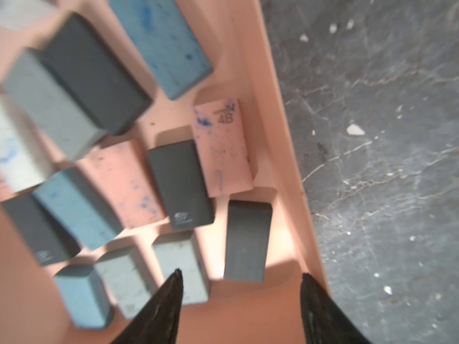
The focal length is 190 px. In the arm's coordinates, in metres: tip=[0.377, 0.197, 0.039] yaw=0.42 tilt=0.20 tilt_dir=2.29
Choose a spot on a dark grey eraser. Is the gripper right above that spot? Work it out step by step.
Dark grey eraser: at (246, 241)
Going straight down, the gripper lands at: (247, 249)
Gap right in the image: about -0.001 m
Gap up in the image: about 0.005 m
Image right, in the arm's axes = (cos(yaw), sin(yaw)) = (cos(0.42), sin(0.42)) = (0.913, 0.408)
Image up, in the arm's axes = (-sin(yaw), cos(yaw)) = (-0.408, 0.913)
Move = gap right * image right + gap up * image up = -0.001 * (0.913, 0.408) + 0.005 * (-0.408, 0.913) = (-0.003, 0.004) m
Goal = tip + move = (0.377, 0.197) + (-0.003, 0.004) = (0.374, 0.201) m
Distance to move = sqrt((-0.003)^2 + 0.004^2) = 0.005 m
Lined up (within 0.02 m)? 0.005 < 0.02, so yes
